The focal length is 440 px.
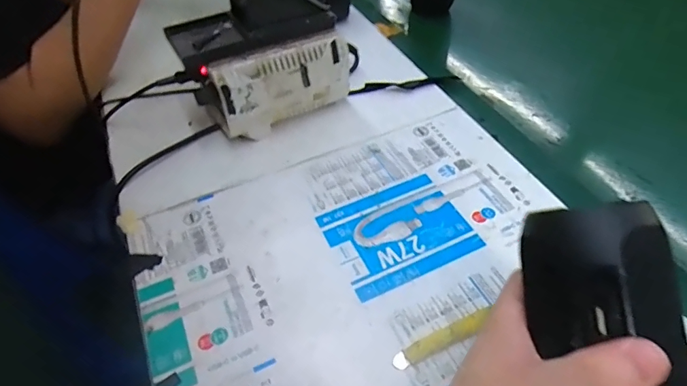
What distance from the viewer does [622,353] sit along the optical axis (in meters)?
0.179

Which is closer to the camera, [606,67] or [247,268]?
[247,268]

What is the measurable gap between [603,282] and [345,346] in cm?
18.8

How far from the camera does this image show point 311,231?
393mm

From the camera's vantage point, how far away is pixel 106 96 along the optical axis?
0.565 m

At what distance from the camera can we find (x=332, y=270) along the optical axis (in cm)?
36.8

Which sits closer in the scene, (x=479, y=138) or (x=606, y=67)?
(x=479, y=138)

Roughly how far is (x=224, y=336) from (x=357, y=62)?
1.206 ft

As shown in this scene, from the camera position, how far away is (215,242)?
393mm

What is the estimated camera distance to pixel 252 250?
0.385 meters

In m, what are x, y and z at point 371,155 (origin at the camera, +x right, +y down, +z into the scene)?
(0.029, -0.039, 0.453)

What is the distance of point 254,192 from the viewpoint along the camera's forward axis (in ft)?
1.398

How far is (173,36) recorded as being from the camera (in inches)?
17.16

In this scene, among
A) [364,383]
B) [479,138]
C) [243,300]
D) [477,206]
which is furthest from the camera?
[479,138]

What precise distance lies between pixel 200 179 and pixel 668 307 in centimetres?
38.3

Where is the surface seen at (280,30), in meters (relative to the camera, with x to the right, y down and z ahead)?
(-0.061, -0.158, 0.423)

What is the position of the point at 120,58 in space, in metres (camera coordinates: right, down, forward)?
(-0.289, -0.174, 0.565)

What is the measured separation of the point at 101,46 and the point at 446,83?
41.5cm

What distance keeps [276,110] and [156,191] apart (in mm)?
146

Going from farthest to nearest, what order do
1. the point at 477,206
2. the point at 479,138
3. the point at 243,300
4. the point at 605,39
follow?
1. the point at 605,39
2. the point at 479,138
3. the point at 477,206
4. the point at 243,300

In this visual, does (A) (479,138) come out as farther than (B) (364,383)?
Yes

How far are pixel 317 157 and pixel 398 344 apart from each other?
0.213m

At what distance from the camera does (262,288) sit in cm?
35.8
